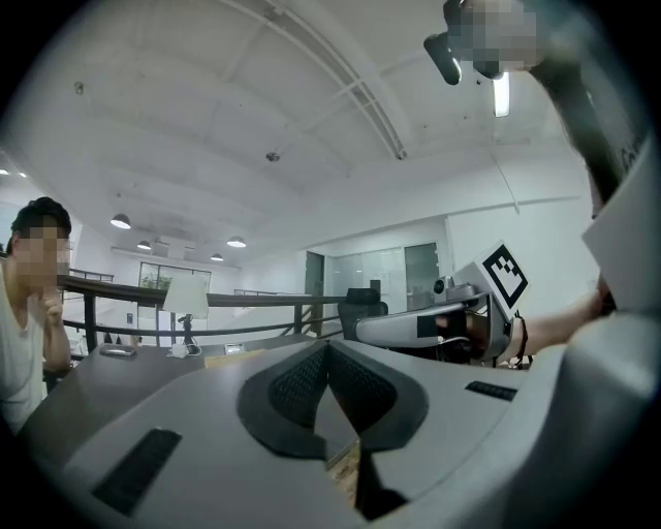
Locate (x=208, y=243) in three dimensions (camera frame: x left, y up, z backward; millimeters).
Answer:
(4806, 853, -5263)

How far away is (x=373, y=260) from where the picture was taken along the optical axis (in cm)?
449.2

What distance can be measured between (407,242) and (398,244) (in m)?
0.263

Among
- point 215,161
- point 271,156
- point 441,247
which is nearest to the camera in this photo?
point 271,156

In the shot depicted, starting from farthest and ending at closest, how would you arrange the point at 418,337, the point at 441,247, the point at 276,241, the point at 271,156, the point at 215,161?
the point at 276,241 > the point at 441,247 > the point at 215,161 > the point at 271,156 > the point at 418,337

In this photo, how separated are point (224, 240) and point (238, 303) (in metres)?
5.752

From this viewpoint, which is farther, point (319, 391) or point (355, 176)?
point (355, 176)

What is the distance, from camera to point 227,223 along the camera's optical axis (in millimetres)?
4541

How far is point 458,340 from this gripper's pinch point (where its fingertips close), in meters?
0.115

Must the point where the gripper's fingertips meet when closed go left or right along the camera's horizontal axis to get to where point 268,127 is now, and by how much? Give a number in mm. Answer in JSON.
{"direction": "left", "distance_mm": 1008}

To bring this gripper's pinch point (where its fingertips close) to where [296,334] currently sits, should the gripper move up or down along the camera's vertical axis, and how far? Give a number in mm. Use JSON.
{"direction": "down", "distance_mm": 456}

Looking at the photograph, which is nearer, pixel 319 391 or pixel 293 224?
pixel 319 391

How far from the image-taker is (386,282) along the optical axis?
413.3 centimetres

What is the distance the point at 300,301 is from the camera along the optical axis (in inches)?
49.51

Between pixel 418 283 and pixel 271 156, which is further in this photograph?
pixel 418 283

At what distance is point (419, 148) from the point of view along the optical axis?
81.21 inches

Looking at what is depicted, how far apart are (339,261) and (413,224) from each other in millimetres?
3164

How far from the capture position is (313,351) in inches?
3.47

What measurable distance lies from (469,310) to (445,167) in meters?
2.989

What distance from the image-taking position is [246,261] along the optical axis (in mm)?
5659

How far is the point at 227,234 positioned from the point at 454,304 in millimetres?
6331

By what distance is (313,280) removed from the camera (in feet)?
16.066

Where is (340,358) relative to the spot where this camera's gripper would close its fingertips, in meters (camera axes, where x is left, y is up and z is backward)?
(0.001, -0.003, 0.024)

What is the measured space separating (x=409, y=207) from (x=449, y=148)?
4.332ft

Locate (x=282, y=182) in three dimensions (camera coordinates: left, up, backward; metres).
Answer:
(1.106, 1.956, -3.364)

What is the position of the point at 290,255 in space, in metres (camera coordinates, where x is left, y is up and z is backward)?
(1.168, 0.275, -4.649)

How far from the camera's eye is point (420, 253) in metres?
3.665
